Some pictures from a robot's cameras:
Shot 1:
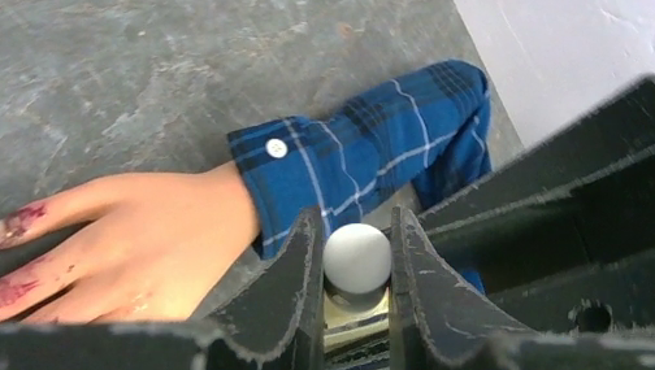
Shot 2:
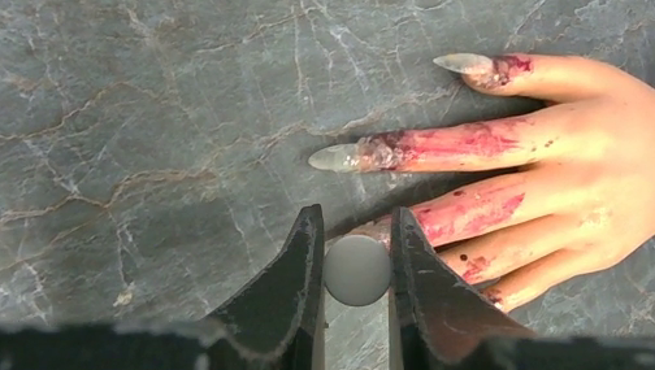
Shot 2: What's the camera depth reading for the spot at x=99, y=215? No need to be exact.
156 millimeters

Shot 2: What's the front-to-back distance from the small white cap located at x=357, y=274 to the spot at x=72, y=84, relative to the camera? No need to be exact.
32 millimeters

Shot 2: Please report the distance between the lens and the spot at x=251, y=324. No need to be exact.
79 millimeters

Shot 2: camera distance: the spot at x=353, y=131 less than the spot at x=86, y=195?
no

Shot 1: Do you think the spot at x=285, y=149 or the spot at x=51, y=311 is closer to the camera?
the spot at x=51, y=311

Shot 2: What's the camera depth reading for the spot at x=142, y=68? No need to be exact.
161 millimeters

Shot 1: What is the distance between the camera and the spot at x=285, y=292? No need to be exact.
96 millimeters

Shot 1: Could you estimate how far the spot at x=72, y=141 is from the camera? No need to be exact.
314 millimeters

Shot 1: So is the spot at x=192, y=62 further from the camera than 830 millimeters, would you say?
no

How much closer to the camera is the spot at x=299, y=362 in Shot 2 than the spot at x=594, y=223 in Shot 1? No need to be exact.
106 millimeters

